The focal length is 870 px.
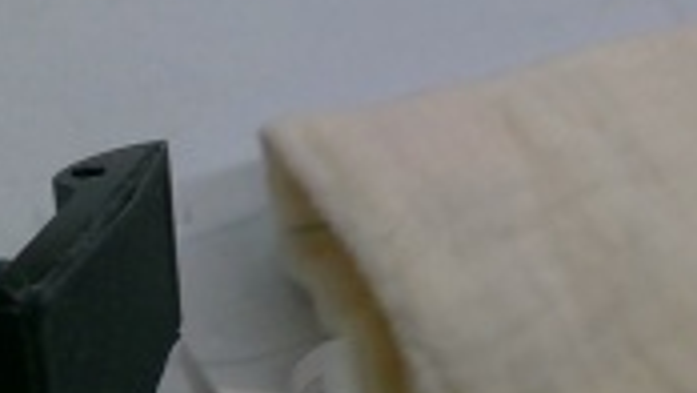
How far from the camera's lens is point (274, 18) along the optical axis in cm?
17.8

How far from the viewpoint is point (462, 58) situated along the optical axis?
0.591 feet

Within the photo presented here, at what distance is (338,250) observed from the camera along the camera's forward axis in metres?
0.130

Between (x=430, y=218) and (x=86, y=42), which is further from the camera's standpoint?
(x=86, y=42)

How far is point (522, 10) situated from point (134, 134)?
3.52 inches

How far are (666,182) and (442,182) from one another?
40 millimetres

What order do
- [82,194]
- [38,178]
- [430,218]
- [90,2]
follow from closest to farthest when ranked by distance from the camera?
[82,194] → [430,218] → [38,178] → [90,2]

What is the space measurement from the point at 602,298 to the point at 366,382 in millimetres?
37

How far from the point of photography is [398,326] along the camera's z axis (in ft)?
0.385

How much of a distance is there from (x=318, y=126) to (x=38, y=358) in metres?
0.072

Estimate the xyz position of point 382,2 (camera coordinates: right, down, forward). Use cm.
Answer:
(0.7, -4.2, 18.5)

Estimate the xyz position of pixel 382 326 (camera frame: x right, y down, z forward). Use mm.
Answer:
(5, 18, 122)

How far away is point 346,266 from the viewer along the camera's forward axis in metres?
0.129

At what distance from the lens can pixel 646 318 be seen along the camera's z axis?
12.7 cm

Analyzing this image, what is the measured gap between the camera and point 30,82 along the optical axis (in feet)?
0.525

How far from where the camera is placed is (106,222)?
8.5 centimetres

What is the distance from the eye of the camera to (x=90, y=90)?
0.161 metres

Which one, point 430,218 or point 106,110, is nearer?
point 430,218

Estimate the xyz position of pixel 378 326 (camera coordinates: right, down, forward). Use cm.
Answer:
(0.4, 1.8, 12.3)

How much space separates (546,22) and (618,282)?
79 millimetres

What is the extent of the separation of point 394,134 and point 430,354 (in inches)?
1.47

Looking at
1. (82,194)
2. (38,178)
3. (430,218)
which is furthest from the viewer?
(38,178)
